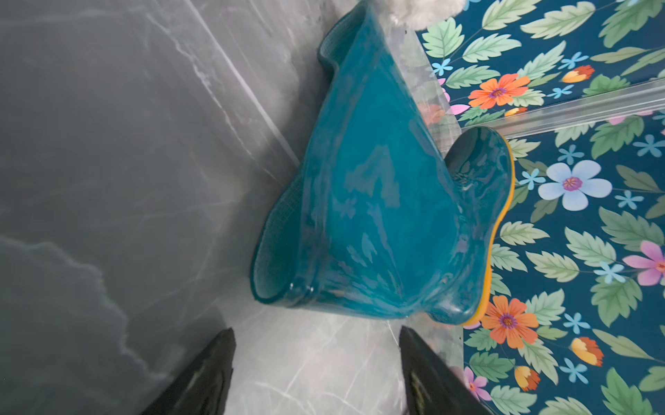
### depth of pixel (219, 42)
Depth: 10.3 cm.

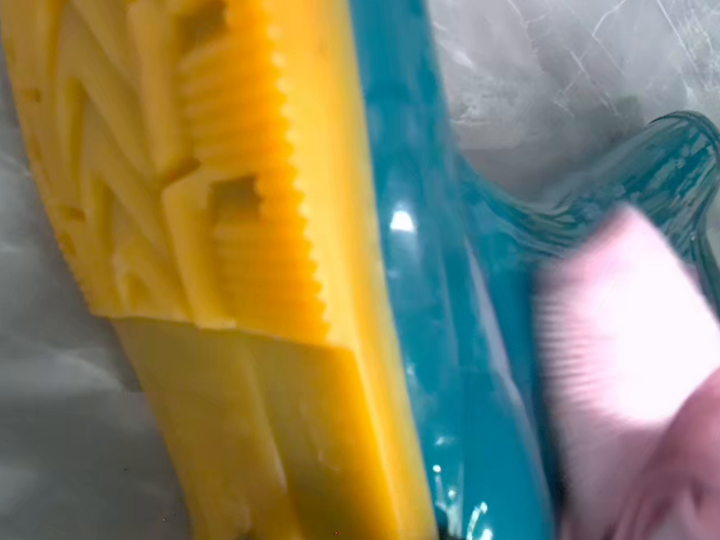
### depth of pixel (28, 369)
Depth: 11.0 cm.

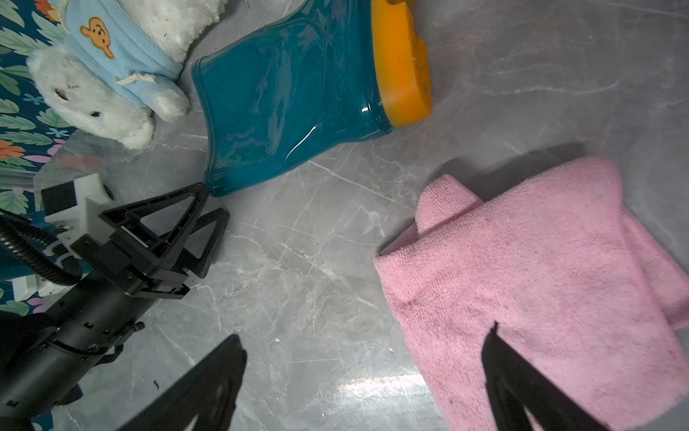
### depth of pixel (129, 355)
Depth: 40.3 cm.

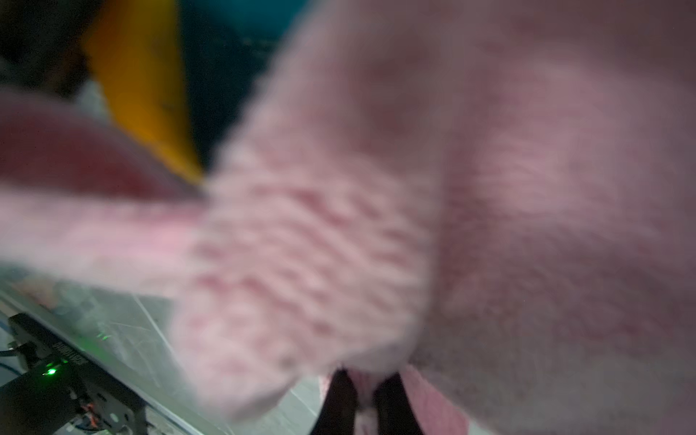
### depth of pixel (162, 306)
Depth: 18.4 cm.

